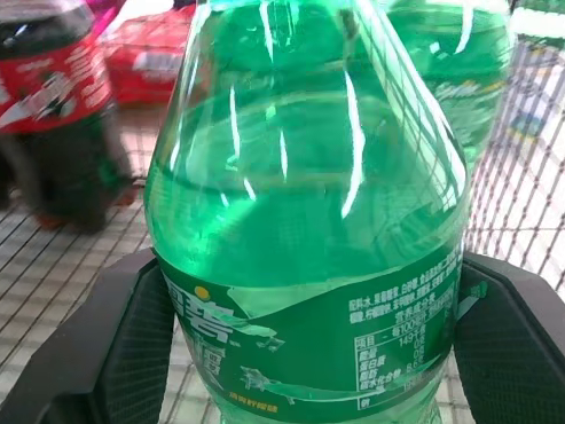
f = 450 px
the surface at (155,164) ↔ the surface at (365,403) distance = 2.1 inches
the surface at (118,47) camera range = 15.5 inches
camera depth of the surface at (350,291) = 2.6 inches
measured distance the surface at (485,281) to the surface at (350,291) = 1.1 inches
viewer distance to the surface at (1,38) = 7.7 inches
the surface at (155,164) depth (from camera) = 3.0 inches
